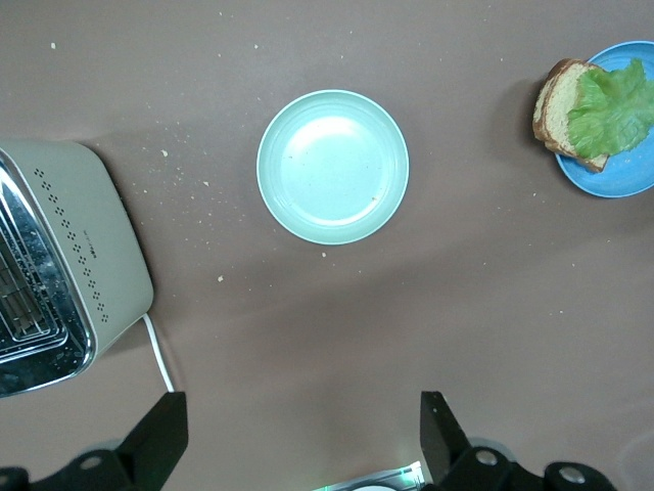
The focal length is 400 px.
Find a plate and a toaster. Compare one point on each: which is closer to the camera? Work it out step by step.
Plate: at (332, 159), depth ≈ 52.9 cm
Toaster: at (76, 285), depth ≈ 38.5 cm
Compare the depths: 38.5 < 52.9
Answer: toaster
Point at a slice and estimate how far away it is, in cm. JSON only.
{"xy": [557, 97], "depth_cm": 47.9}
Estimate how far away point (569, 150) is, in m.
0.51
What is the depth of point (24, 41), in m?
0.48
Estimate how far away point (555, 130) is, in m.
0.49
